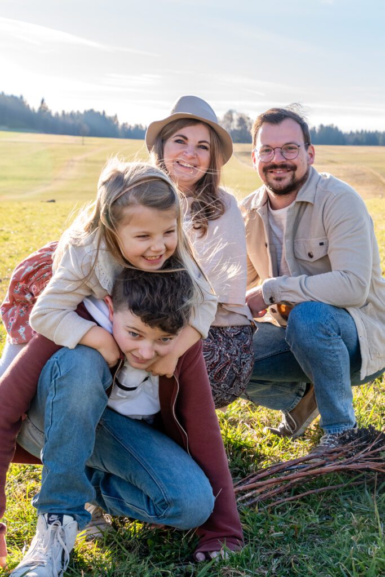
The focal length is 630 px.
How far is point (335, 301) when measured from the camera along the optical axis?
3.44 m

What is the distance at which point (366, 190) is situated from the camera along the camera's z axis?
3142 cm

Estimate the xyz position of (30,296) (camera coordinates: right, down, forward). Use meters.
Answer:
(-0.71, 0.03, 2.77)

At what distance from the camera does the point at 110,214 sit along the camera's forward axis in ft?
7.81

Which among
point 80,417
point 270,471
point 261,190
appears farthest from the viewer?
point 261,190

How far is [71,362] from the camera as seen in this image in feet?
7.66

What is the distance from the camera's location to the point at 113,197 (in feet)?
7.76

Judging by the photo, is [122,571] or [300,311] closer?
[122,571]

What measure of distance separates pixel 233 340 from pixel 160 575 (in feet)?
4.17

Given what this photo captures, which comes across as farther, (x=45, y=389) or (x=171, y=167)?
(x=171, y=167)

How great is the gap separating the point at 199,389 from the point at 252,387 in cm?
134

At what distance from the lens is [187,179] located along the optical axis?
3.49 metres

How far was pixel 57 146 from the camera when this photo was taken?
64.5 meters

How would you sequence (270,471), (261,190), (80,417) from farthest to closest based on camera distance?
(261,190) > (270,471) > (80,417)

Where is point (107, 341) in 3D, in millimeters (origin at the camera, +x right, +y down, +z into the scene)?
(-325, 203, 2393)

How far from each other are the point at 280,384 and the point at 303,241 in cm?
88

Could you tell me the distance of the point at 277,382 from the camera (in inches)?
151

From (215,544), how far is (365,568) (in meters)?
0.58

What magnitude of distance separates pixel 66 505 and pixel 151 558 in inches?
18.4

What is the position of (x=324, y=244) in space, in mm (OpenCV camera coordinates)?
(764, -256, 3629)

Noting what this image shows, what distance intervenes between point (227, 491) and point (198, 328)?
2.23ft

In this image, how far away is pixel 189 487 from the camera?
2.42 meters

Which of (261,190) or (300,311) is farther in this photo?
(261,190)
